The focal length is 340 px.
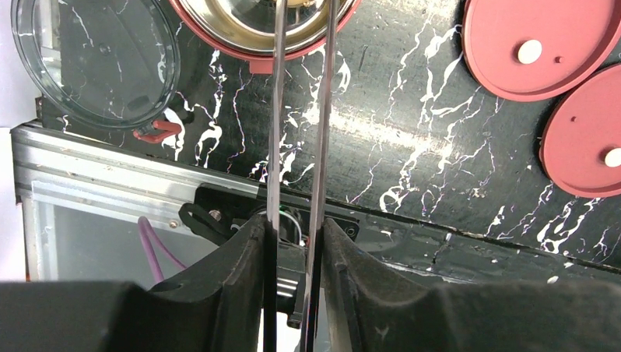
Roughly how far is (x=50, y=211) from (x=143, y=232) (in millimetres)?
120

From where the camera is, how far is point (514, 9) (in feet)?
1.033

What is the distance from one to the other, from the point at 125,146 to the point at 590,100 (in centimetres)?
49.3

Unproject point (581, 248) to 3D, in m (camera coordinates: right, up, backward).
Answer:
(0.343, -0.092, -0.432)

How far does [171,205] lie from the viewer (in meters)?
0.398

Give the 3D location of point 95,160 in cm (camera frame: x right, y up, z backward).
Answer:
(-24.6, 1.7, -37.4)

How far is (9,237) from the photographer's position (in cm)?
38.5

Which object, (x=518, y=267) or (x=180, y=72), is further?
(x=518, y=267)

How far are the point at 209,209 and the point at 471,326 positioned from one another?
397mm

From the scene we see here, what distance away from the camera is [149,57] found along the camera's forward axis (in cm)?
32.2

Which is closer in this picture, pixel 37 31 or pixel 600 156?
pixel 37 31

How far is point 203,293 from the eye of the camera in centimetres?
6.4

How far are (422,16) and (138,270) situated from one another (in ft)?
1.480

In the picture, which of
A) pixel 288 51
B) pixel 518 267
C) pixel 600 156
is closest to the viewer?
pixel 288 51

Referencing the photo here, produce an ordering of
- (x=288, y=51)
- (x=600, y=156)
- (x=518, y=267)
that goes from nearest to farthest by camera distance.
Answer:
(x=288, y=51) → (x=600, y=156) → (x=518, y=267)

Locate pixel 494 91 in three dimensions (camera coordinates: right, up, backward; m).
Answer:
(0.180, 0.083, -0.335)

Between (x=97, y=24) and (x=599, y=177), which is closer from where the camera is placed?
(x=97, y=24)

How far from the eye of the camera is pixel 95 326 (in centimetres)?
3.1

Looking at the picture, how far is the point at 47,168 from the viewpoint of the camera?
377 millimetres

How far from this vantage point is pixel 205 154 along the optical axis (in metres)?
0.371

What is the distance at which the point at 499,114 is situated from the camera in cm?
35.9

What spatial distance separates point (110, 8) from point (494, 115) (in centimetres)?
39.3

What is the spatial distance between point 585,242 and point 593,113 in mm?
172
